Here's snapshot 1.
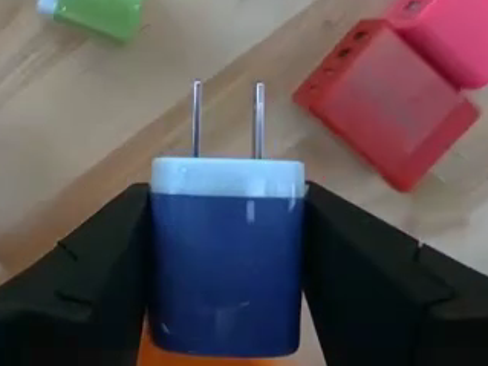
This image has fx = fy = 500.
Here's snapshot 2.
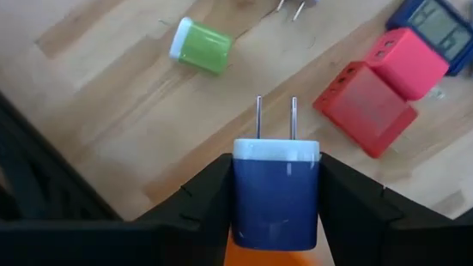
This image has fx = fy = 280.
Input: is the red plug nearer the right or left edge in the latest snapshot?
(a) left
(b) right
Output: (b)
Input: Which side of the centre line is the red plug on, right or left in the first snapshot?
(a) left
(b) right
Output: (b)
